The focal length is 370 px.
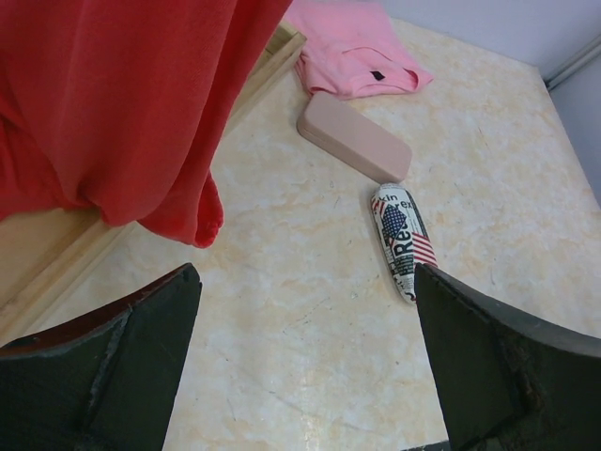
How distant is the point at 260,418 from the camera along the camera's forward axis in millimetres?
340

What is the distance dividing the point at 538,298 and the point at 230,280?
46.3 centimetres

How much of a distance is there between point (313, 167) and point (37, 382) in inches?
17.13

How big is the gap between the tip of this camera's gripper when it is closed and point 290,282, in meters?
0.260

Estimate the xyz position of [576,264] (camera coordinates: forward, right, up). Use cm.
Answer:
(61.5, 46.0, -6.5)

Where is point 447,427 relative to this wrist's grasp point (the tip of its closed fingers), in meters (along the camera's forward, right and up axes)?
(-0.034, 0.044, -0.045)

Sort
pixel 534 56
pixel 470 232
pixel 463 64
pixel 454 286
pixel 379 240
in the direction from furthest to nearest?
pixel 534 56
pixel 463 64
pixel 470 232
pixel 379 240
pixel 454 286

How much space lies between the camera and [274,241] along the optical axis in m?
0.417

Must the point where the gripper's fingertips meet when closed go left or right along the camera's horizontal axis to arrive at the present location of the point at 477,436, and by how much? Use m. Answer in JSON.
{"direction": "right", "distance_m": 0.044}

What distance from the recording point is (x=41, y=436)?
66 mm

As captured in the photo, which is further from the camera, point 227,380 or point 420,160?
point 420,160

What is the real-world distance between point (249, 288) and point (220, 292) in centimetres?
3.1

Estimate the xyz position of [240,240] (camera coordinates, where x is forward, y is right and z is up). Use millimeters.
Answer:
(402, -70, -15)

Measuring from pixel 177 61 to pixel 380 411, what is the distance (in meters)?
0.385

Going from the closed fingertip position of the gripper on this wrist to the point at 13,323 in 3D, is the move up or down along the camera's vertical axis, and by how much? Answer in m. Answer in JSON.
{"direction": "down", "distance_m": 0.049}

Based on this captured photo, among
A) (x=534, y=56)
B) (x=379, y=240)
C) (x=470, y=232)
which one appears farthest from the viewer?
(x=534, y=56)

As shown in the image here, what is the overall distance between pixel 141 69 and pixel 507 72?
2.847ft

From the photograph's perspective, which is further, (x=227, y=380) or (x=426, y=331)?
(x=227, y=380)

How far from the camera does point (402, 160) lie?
0.508 meters

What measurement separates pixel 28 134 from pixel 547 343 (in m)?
0.338

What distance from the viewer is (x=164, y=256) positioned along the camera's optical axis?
0.364 meters

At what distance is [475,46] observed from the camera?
78.2 centimetres

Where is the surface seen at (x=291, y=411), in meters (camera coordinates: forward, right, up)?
(0.353, -0.013, -0.179)

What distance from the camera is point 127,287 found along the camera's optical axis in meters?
0.340

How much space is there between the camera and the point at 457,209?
1.822 feet

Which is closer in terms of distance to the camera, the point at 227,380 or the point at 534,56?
the point at 227,380

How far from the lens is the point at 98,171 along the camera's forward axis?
22.2 centimetres
